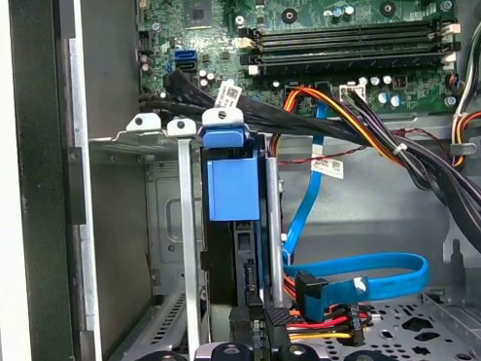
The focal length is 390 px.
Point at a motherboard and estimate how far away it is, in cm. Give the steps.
Location: (268, 16)
Edges: (138, 26), (458, 26)
Span in the image = 458 − 138 = 320 px
Actual span ≈ 24.0 cm
Depth = focal length × actual span ÷ span in the image = 390 × 24.0 ÷ 320 = 29.2 cm
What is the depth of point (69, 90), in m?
0.16
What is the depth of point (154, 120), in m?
0.17
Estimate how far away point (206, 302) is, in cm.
17.1
